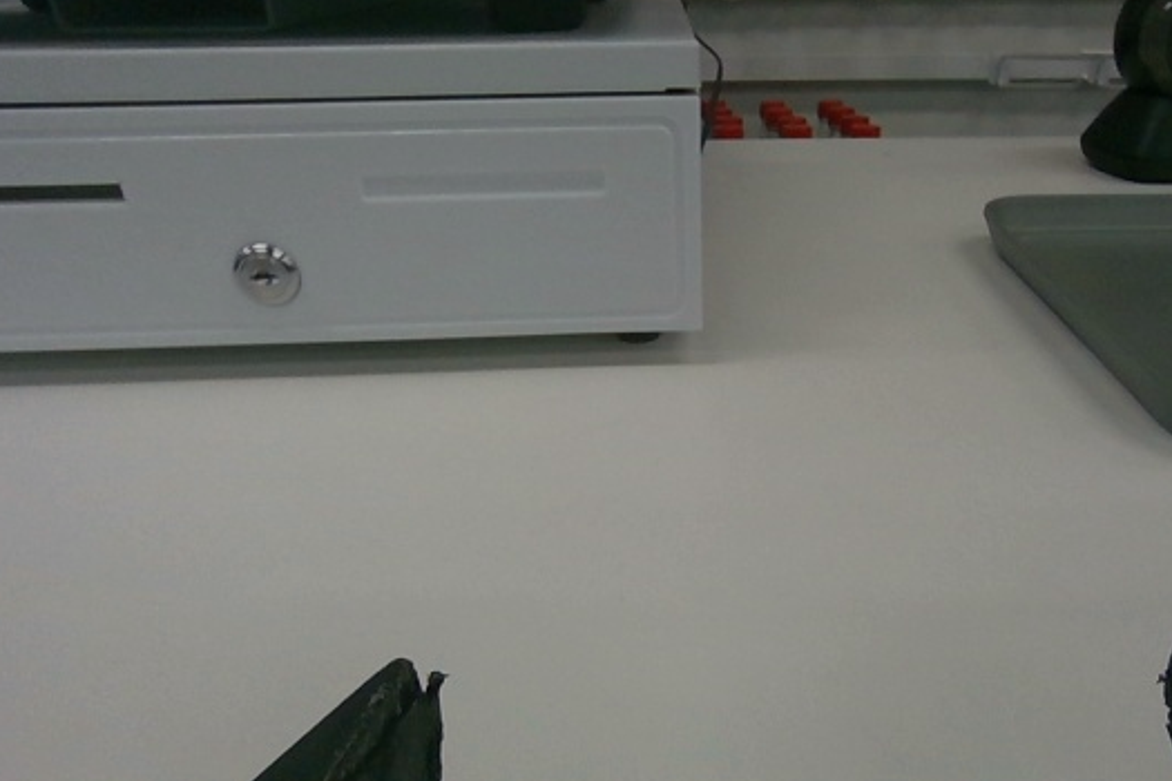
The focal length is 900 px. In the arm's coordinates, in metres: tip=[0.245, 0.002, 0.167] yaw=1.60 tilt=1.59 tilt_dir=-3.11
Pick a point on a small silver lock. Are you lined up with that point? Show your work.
Small silver lock: at (264, 268)
Spot straight below the gripper: below the picture
Offset right in the picture ≈ -0.150 m
Offset up in the picture ≈ 0.208 m
Picture right, in the arm's axes = (cos(yaw), sin(yaw)) = (cos(1.60), sin(1.60)) = (-0.029, 1.000)
Picture up, in the arm's axes = (-sin(yaw), cos(yaw)) = (-1.000, -0.029)
Move = offset right × picture right + offset up × picture up = -0.150 × (-0.029, 1.000) + 0.208 × (-1.000, -0.029) = (-0.204, -0.156) m
Goal = tip + move = (0.245, 0.002) + (-0.204, -0.156) = (0.041, -0.154) m
Length of the move = √((-0.204)² + (-0.156)²) = 0.257 m
Lined up (within 0.02 m)? 0.257 ≥ 0.02, so no
